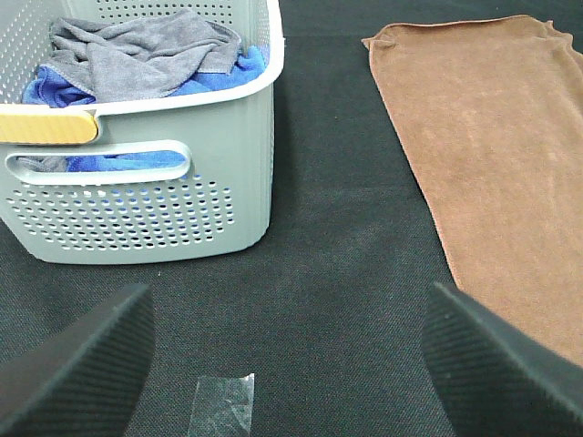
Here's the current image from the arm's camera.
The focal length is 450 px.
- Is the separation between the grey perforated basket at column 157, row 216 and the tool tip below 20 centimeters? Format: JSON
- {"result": false}
